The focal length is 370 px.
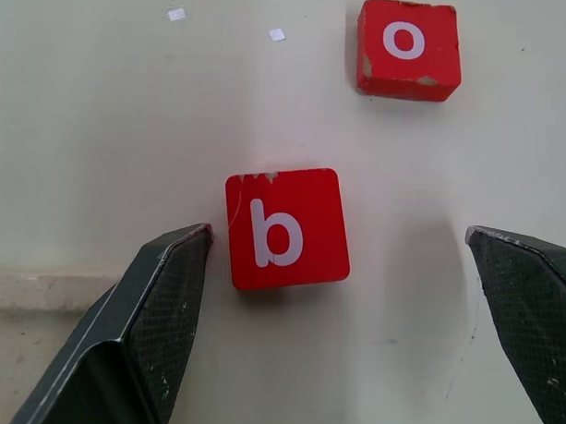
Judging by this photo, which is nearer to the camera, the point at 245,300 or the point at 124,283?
the point at 124,283

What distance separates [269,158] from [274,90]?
23 mm

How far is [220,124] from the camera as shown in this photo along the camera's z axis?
0.372 ft

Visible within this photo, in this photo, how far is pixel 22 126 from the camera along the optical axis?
4.22 inches

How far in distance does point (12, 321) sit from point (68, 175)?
4.2 cm

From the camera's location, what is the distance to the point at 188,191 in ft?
0.354

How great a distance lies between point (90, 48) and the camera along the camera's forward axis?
0.375ft

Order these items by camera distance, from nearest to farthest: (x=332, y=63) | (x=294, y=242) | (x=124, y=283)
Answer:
(x=124, y=283) → (x=294, y=242) → (x=332, y=63)

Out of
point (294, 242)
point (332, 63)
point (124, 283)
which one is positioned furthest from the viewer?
point (332, 63)

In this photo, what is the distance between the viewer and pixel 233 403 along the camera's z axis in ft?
0.312

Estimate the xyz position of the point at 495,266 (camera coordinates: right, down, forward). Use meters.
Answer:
(0.052, 0.013, 0.090)

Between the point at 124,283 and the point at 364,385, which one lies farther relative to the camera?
the point at 364,385

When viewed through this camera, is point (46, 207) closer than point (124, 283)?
No

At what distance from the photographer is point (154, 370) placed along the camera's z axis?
0.065 meters

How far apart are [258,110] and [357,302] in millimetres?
66

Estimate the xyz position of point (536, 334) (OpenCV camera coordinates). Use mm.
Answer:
(52, 25, 75)

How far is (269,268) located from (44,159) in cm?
7.5

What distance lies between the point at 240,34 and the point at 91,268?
0.283ft

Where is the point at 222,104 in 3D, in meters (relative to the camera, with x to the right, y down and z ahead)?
(-0.019, -0.034, 0.115)

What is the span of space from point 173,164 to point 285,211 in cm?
4.0

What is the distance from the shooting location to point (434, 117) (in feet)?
0.392

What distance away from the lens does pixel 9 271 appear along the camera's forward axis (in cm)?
9.5

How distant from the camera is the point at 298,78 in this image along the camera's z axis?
0.119m
